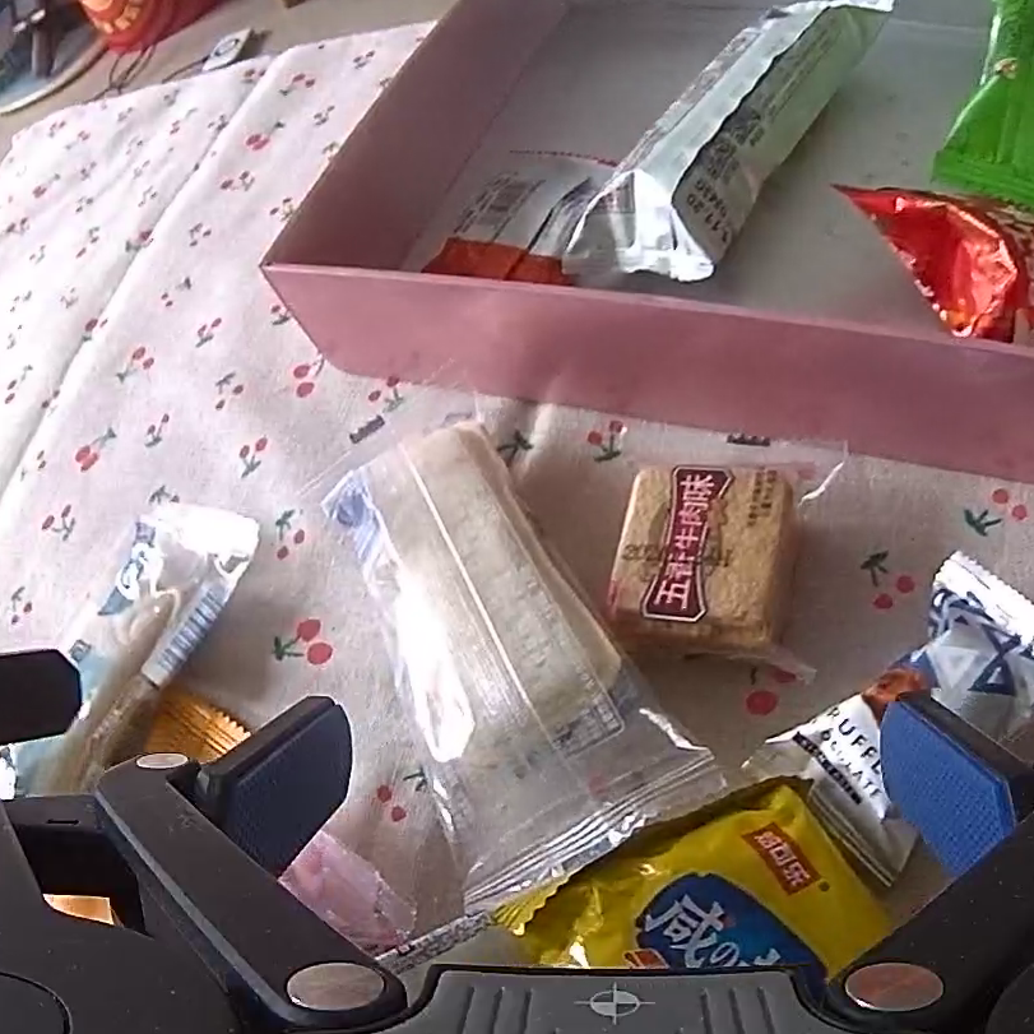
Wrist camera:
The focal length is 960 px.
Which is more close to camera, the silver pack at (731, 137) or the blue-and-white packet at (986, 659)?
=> the blue-and-white packet
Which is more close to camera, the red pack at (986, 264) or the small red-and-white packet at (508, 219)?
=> the red pack
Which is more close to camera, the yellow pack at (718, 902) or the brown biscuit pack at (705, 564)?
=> the yellow pack
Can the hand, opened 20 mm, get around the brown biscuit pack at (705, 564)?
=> no
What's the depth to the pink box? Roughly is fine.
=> around 198 mm
